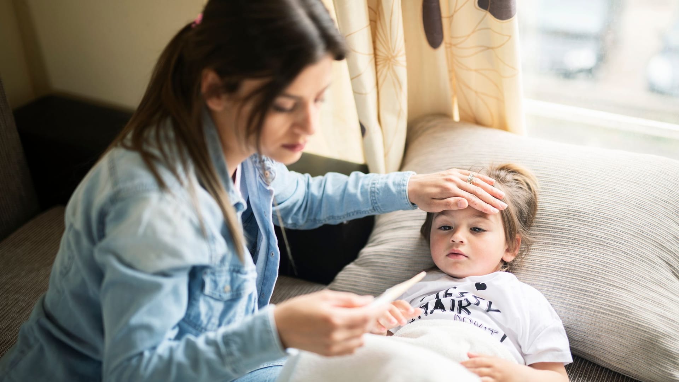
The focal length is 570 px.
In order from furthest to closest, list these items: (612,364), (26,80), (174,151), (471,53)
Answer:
1. (26,80)
2. (471,53)
3. (612,364)
4. (174,151)

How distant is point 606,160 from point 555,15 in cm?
49

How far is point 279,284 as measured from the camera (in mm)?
1516

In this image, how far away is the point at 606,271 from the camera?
112 cm

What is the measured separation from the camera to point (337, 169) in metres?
1.55

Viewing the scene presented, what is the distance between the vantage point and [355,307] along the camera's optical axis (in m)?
0.78

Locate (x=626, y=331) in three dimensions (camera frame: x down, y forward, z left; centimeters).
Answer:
(27, 107, -54)

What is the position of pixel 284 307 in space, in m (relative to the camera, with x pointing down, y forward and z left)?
(0.16, 0.77, 0.08)

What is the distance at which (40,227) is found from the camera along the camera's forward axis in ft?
5.41

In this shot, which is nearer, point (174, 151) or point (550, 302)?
point (174, 151)

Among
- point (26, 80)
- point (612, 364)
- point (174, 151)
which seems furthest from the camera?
point (26, 80)

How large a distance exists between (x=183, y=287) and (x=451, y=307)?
571mm

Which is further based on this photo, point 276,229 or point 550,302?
point 276,229

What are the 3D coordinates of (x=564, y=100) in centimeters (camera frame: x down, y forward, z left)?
(-26, 164, -65)

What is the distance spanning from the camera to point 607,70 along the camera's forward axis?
5.06 ft

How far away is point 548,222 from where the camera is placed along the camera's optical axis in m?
1.20

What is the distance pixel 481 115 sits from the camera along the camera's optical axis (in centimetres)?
152

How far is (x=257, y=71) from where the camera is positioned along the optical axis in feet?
2.48

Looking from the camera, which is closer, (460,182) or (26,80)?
(460,182)

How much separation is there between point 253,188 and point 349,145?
615 mm

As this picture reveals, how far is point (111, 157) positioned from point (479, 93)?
0.98 metres

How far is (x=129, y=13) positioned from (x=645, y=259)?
153cm

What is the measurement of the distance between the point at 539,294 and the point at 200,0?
118cm
